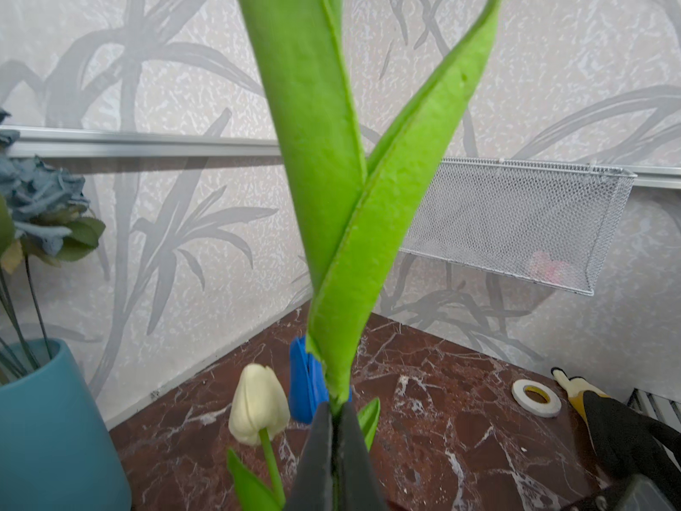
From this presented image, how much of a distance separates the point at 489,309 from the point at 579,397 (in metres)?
0.21

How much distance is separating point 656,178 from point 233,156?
72.0 centimetres

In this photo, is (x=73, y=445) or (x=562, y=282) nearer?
(x=73, y=445)

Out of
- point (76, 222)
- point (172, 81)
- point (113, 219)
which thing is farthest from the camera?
point (172, 81)

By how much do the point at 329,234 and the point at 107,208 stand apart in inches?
19.13

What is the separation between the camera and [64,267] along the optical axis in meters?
0.39

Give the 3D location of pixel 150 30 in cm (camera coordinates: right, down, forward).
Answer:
(-27.8, -30.7, 41.2)

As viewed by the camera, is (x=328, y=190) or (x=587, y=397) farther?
(x=587, y=397)

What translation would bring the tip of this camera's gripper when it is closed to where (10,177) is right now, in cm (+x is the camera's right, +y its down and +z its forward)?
(-24.5, -10.5, 11.6)

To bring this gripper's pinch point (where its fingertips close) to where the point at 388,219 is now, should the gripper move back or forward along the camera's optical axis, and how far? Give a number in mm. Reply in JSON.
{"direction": "back", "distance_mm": 27}

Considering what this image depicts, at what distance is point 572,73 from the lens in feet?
1.62

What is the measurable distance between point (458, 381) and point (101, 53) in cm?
74.3

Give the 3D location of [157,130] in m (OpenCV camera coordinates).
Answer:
(-0.289, -0.185, 0.447)

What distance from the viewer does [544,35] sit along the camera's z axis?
0.50 m

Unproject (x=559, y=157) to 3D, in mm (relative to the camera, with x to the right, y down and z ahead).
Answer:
(402, -168, 529)

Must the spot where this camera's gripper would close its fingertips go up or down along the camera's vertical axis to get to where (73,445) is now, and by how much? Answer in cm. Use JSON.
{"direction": "down", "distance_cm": 11.2}

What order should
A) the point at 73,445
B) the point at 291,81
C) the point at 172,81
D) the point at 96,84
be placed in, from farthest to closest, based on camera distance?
1. the point at 172,81
2. the point at 96,84
3. the point at 73,445
4. the point at 291,81

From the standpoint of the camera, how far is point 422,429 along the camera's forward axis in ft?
1.50

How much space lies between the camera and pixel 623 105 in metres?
0.47

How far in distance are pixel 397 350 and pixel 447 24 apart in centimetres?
63.2

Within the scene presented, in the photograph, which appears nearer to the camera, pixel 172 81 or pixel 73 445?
pixel 73 445

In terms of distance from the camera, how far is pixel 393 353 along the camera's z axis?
2.032 feet

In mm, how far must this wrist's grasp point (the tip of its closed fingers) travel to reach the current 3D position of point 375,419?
64

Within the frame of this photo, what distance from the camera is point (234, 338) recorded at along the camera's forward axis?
0.66m

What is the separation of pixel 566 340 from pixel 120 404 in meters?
0.85

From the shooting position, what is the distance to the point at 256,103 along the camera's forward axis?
589 mm

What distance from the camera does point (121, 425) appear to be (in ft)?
1.43
